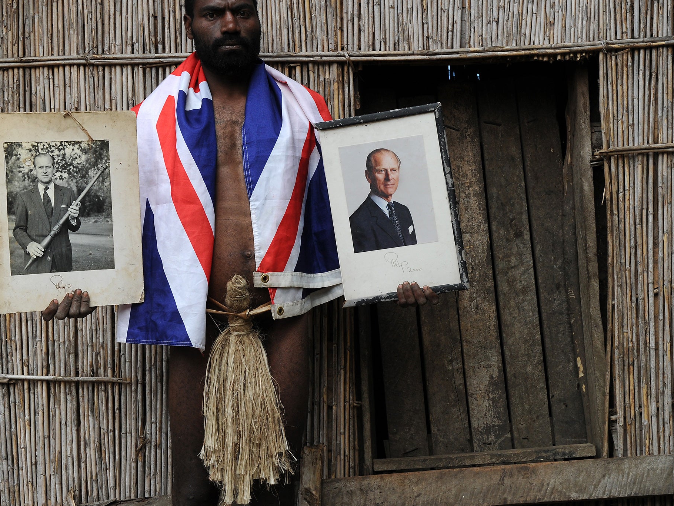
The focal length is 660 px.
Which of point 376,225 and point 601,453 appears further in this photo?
point 601,453

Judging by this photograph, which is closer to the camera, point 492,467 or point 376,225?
point 376,225

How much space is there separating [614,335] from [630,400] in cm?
25

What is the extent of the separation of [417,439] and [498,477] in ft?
1.46

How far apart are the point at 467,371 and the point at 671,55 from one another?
1.46m

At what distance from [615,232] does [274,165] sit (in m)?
1.33

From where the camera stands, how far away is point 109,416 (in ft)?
8.14

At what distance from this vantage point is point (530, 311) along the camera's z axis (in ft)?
9.08

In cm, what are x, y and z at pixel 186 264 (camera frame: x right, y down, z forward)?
(-45, 4, 200)

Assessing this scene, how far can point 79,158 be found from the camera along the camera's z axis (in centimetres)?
191

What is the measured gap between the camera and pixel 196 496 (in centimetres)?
211

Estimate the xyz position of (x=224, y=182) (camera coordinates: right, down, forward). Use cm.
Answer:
(-35, -22, 207)

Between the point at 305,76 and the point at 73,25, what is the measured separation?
892 millimetres

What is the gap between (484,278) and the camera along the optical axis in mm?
2769

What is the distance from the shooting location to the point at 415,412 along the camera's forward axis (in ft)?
9.09

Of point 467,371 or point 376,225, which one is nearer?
point 376,225

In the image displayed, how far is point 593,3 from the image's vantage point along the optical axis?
2.45 meters

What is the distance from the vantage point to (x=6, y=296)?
189 cm

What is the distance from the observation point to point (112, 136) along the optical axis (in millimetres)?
1919

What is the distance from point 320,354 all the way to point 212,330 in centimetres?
49

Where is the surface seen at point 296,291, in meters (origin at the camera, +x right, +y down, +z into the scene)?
(-0.13, 0.12, 2.09)
